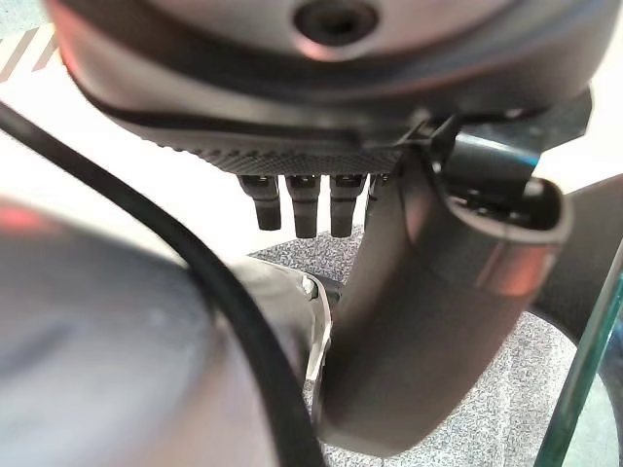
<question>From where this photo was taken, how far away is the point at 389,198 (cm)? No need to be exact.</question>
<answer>7 cm</answer>
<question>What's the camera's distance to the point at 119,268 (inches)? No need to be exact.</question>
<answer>4 in</answer>
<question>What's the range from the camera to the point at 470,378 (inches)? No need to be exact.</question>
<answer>3 in</answer>
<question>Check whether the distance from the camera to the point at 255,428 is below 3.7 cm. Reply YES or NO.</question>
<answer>NO</answer>
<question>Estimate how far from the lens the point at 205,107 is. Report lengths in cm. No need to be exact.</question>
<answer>5 cm</answer>
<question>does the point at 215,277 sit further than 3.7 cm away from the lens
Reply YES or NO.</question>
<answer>YES</answer>
